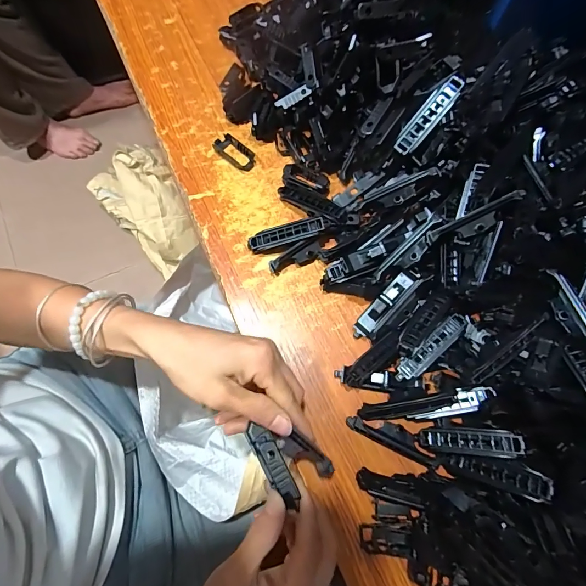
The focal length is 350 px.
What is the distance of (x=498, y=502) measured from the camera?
263 millimetres

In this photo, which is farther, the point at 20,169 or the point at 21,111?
the point at 20,169

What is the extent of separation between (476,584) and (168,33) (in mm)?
633

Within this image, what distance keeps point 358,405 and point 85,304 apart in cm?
24.3

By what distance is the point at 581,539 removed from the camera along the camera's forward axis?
0.803ft

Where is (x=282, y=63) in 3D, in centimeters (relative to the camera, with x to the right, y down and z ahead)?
(-1.1, -25.4, 38.7)

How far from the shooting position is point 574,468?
251 millimetres

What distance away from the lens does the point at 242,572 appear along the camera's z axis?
21.8 cm

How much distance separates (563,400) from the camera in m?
0.26

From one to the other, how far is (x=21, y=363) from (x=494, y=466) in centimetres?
46.0

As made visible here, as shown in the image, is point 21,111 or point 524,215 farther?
point 21,111

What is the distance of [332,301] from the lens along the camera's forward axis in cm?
34.3

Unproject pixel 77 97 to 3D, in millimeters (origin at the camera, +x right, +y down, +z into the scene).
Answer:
(-620, -560, 1006)

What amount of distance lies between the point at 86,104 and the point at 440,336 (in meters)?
1.20

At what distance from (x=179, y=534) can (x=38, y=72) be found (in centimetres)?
113.7

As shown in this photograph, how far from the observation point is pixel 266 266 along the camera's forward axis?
0.35 m

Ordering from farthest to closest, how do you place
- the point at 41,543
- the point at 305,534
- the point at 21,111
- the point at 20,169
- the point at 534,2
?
the point at 20,169, the point at 21,111, the point at 534,2, the point at 41,543, the point at 305,534

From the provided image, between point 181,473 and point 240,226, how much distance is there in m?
0.26

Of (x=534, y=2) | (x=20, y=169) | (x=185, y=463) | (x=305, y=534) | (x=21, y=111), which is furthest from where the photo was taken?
(x=20, y=169)

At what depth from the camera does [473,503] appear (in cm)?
26.0

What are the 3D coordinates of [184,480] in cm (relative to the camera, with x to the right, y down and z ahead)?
(-11.0, 19.0, 35.5)

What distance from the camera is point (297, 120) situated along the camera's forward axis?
365 mm

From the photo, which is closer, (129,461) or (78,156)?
(129,461)
